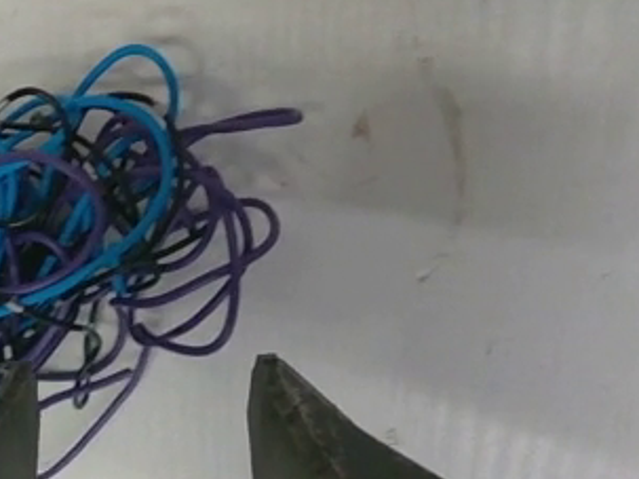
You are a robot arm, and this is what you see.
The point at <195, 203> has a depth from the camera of 18.7 cm.
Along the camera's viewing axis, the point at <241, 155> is 18.3 cm out.
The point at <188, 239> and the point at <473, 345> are 6.0 cm apart.
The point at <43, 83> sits 19.4 cm from the camera.
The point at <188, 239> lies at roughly 18.8 cm from the camera.
